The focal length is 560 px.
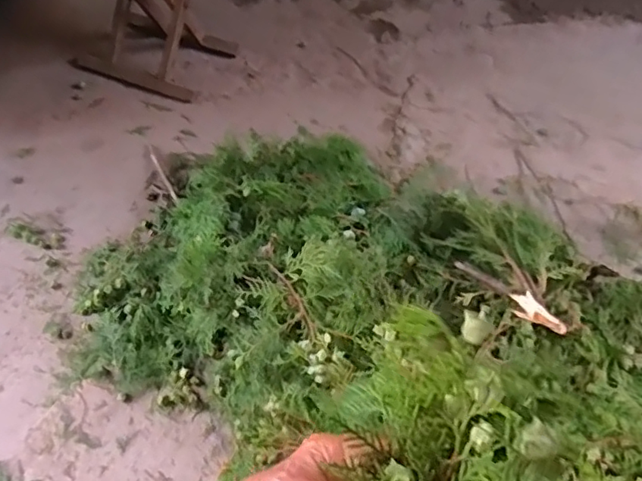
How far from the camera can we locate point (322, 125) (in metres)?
1.190

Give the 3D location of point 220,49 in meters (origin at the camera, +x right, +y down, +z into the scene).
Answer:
(-0.242, -0.456, 1.296)

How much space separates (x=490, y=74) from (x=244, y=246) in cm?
79.6

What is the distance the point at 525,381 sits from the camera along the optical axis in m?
0.788

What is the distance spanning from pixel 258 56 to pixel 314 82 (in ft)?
0.579

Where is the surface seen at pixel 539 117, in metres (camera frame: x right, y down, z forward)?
(0.446, -0.258, 1.219)

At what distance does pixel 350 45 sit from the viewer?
140.6cm

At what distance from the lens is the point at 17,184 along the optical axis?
1.021 m

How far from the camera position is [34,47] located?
121.6 centimetres

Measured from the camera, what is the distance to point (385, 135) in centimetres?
116.6

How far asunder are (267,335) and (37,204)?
57.4 cm

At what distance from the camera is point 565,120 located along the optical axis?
47.92 inches

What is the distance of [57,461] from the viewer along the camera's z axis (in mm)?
731

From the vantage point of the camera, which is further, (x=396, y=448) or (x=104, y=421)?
(x=104, y=421)

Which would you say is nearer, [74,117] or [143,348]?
[143,348]

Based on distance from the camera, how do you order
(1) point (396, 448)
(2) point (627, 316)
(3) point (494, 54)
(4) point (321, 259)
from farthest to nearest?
(3) point (494, 54) → (2) point (627, 316) → (4) point (321, 259) → (1) point (396, 448)

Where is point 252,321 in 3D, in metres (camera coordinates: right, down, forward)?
(-0.091, 0.103, 0.719)

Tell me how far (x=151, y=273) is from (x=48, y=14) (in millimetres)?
742

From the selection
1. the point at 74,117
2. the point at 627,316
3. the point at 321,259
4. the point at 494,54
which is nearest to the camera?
the point at 321,259

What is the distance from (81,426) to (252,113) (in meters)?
0.704

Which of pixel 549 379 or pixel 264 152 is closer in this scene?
pixel 549 379

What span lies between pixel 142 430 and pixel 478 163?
76.9cm

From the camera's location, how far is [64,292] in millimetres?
890
